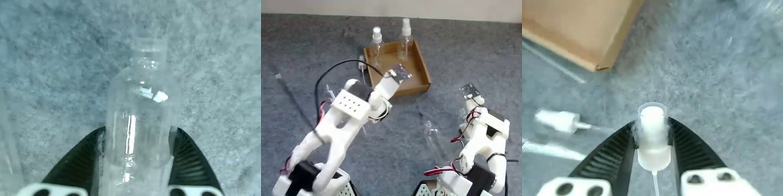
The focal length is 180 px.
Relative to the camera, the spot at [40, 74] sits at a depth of 4.5 in.
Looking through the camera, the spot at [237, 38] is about 4.7 in away.
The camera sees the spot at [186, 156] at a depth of 3.8 in.
